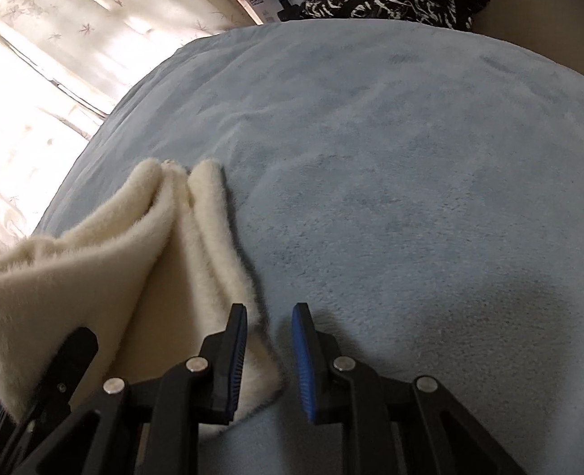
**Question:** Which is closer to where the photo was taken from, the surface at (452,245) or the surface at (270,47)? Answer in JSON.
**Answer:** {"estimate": "surface at (452,245)"}

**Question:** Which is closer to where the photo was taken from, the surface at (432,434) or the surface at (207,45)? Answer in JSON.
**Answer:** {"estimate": "surface at (432,434)"}

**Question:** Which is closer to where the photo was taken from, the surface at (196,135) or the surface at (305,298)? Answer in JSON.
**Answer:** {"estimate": "surface at (305,298)"}

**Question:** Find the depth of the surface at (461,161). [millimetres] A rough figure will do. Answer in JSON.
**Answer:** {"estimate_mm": 129}

